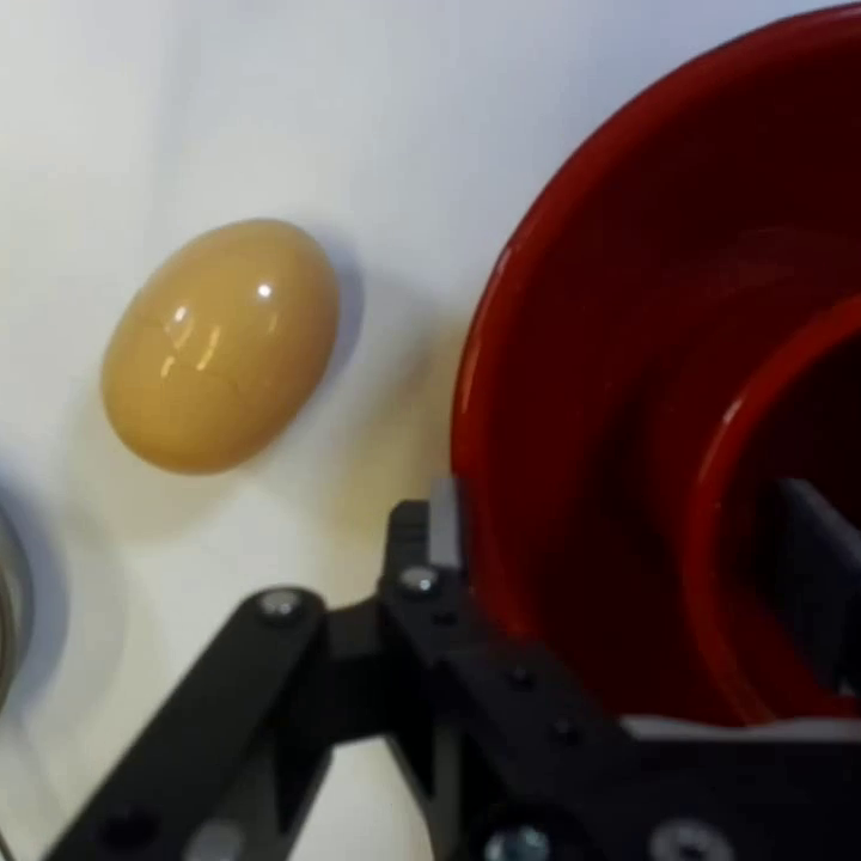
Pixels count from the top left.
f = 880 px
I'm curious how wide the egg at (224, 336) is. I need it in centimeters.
The egg at (224, 336) is roughly 4.2 cm across.
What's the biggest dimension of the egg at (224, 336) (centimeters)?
The estimate for the length of the egg at (224, 336) is 6.1 cm.
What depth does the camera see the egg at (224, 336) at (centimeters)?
The egg at (224, 336) has a depth from the camera of 18.5 cm.
